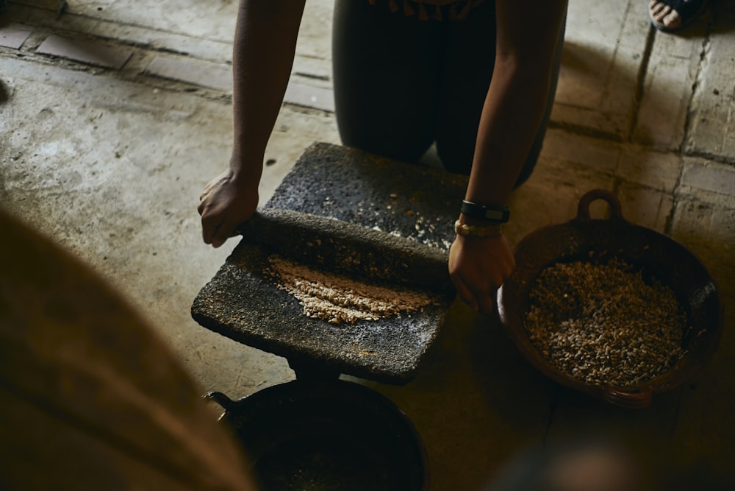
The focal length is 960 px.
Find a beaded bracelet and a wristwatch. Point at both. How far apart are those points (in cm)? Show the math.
Beaded bracelet: at (477, 230), depth ≈ 127.0 cm
Wristwatch: at (484, 212), depth ≈ 126.8 cm
Gap in the image plane ≈ 2.6 cm
Depth gap = 127.0 - 126.8 = 0.2 cm
Total distance = √(gap in the image plane² + depth gap²) = √(2.6² + 0.2²) = 2.6 cm
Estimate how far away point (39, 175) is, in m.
1.718
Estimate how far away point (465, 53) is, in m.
1.484
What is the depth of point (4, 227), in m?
0.628
